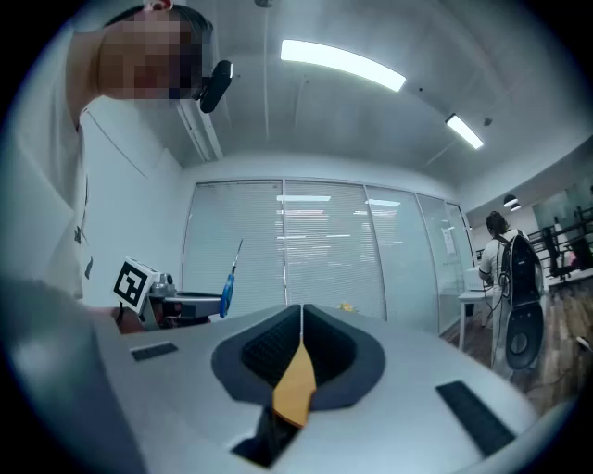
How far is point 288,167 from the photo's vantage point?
1.679 meters

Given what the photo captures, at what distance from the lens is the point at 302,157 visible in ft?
5.769

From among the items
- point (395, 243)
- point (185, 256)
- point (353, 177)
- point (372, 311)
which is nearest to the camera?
point (185, 256)

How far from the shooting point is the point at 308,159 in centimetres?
176.7

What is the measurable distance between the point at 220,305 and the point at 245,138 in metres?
2.237

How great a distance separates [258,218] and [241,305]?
2.916 feet

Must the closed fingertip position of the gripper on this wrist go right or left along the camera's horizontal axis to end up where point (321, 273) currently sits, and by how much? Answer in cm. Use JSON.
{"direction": "right", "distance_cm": 21.9}

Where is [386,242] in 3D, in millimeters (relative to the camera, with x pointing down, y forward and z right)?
(88, 1623, 1095)

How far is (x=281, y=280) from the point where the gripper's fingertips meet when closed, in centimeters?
125.7

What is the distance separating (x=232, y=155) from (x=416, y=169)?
3.381 metres

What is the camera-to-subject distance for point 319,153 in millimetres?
1835

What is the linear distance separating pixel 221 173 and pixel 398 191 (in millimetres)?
2593

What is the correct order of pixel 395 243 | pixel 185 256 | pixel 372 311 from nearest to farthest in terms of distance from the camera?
pixel 185 256
pixel 372 311
pixel 395 243

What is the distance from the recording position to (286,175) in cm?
163.1

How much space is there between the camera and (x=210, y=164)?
1.521 m

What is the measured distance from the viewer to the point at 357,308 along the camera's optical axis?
1.330 m

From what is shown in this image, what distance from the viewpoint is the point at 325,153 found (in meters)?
1.856

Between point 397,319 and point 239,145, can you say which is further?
point 239,145

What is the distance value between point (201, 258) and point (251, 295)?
0.627m

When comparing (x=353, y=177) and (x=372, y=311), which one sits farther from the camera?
(x=353, y=177)

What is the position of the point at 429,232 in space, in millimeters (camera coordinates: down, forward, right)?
(-40, 1836, 2126)

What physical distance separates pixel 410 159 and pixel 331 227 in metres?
2.595

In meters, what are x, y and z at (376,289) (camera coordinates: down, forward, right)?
(0.620, 1.428, 0.863)

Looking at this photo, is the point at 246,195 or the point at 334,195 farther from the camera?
the point at 334,195

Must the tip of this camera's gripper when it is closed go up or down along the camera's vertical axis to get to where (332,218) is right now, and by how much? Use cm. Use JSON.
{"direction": "up", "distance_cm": 25.1}

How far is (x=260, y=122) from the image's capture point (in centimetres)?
170.4

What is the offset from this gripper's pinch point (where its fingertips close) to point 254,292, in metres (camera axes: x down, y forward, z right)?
(0.480, 1.113, -0.430)
